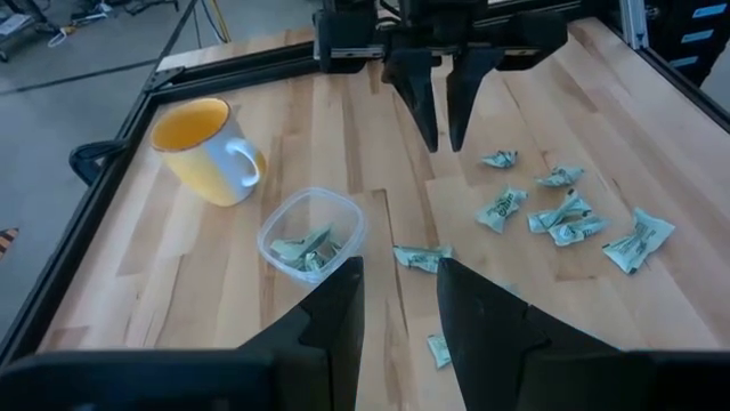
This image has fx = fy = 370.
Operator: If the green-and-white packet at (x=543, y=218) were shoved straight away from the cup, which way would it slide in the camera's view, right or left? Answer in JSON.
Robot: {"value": "right"}
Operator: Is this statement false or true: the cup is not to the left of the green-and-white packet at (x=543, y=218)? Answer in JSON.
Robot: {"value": "false"}
